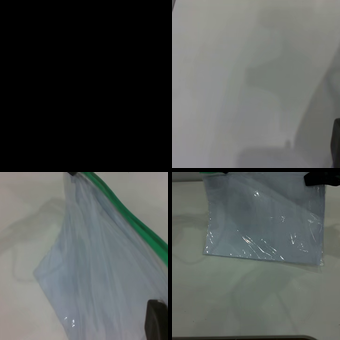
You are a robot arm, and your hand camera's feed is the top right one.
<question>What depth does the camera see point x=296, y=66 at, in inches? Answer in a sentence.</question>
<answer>Relative to the camera, point x=296, y=66 sits at a depth of 12.8 in.</answer>
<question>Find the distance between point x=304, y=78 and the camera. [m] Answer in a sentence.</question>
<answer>Measured from the camera, point x=304, y=78 is 0.318 m away.</answer>
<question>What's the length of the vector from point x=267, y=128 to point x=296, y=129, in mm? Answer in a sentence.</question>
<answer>The real-world distance between point x=267, y=128 and point x=296, y=129 is approximately 41 mm.</answer>
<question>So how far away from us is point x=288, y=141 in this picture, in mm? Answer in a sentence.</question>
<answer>The distance from the camera to point x=288, y=141 is 293 mm.</answer>
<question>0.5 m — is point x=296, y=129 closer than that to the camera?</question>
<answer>Yep</answer>
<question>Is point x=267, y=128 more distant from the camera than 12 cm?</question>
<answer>Yep</answer>
